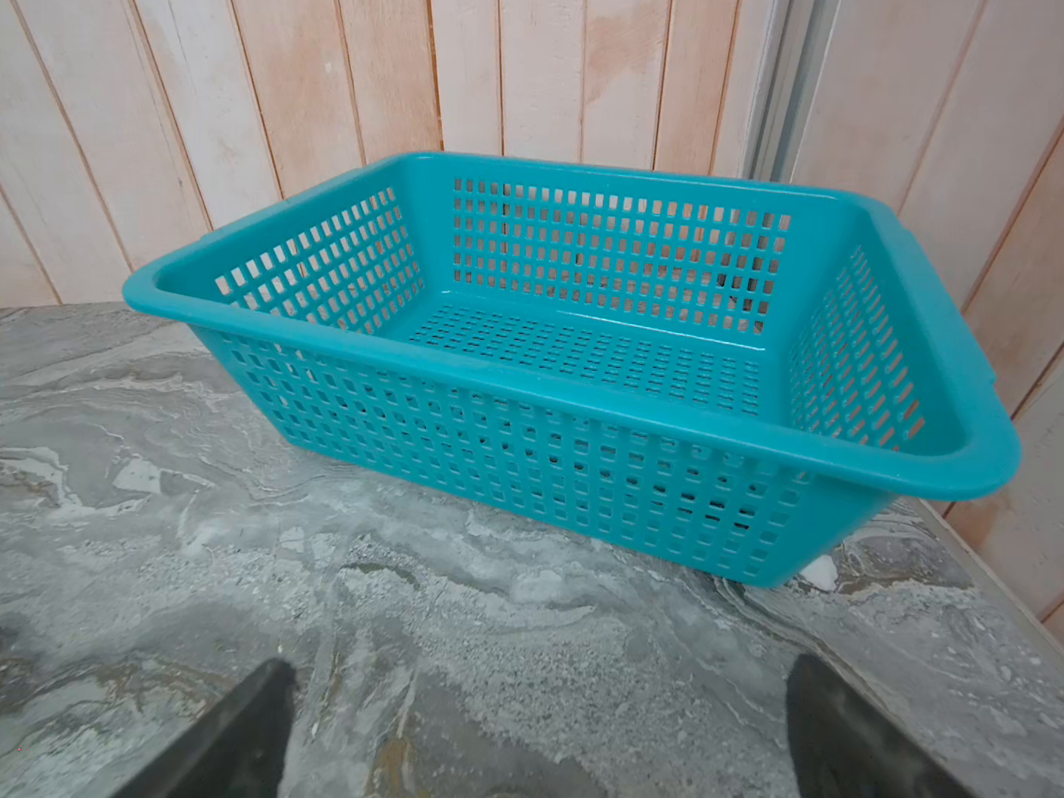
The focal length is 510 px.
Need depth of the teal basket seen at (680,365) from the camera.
Close to 0.36m.
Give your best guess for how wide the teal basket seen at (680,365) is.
That'd be about 0.31m.
